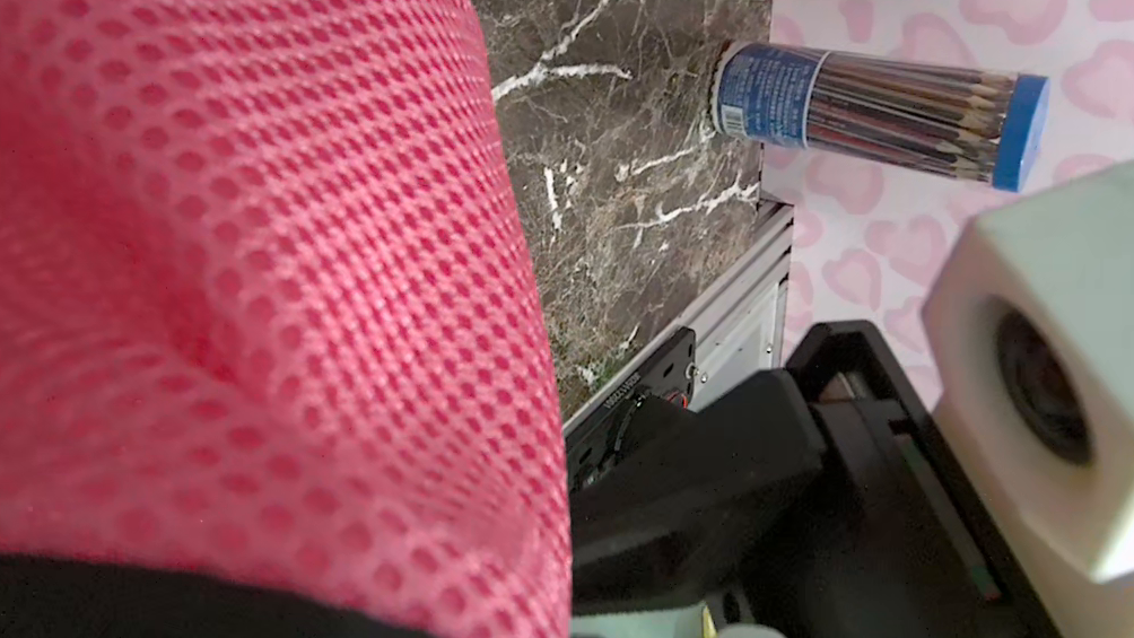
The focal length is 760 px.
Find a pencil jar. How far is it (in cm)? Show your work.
Pixel: (936, 120)
Endpoints: (712, 81), (1039, 136)
Size in the image = sqrt((1039 - 712)^2 + (136 - 81)^2) = 332 px
Real size: about 20.6 cm
Depth = focal length * real size / size in the image = 760 * 20.6 / 332 = 47.2 cm
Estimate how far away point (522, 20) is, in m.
0.374
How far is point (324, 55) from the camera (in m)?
0.098
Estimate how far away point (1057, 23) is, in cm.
58.7
